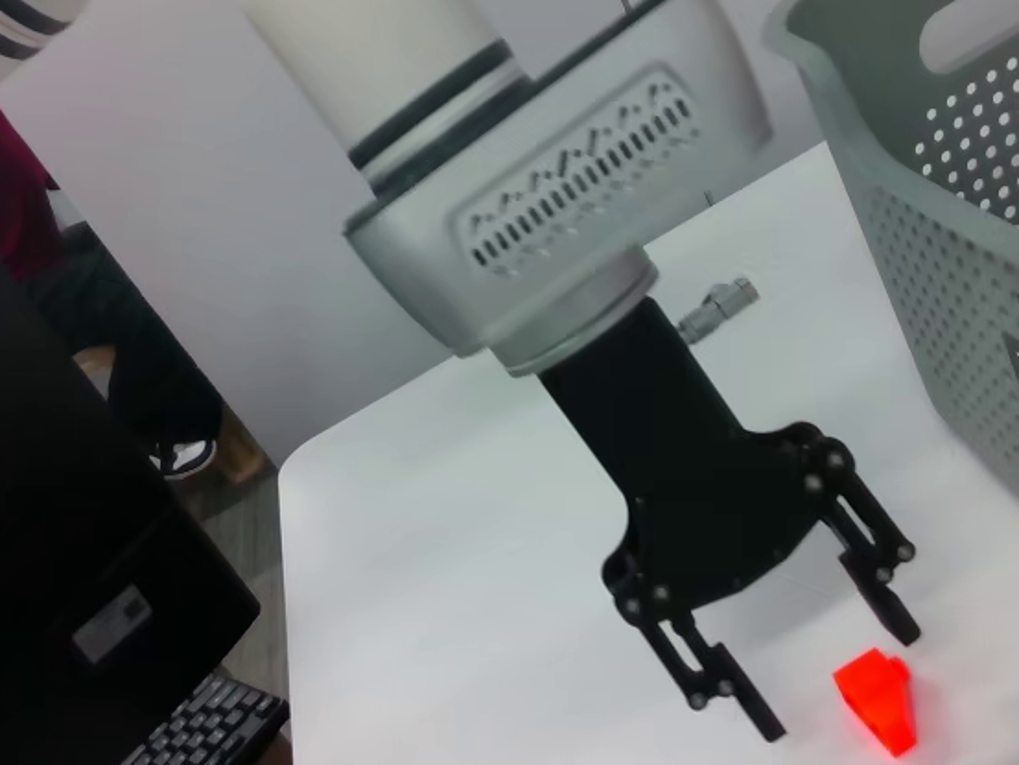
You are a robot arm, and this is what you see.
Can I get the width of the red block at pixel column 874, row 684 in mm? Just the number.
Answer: 19
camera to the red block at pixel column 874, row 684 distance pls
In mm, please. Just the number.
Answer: 379
